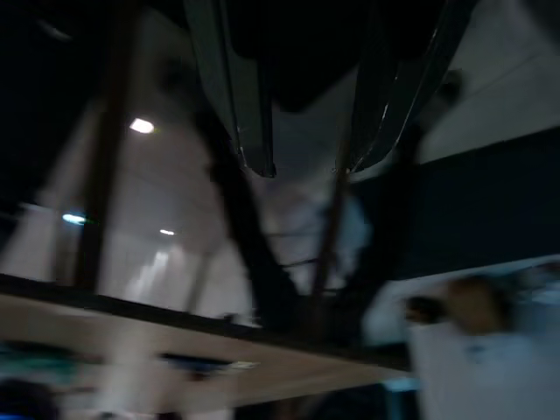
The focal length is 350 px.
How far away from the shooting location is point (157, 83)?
0.956 metres

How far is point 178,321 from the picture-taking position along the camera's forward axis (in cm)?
42.5

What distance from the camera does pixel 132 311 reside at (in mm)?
393

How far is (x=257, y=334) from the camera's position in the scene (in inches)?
19.45

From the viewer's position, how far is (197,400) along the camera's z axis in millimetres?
902

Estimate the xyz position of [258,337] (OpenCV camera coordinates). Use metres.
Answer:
(-0.027, 0.174, 0.491)

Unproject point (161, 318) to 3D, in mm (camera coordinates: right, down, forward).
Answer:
(-137, 124, 412)

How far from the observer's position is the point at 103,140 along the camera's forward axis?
19.20 inches

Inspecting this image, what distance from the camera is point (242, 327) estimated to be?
1.595 ft

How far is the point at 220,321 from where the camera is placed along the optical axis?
472mm

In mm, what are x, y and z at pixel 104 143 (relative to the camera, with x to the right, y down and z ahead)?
(-241, -99, 486)

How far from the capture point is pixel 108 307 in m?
0.378
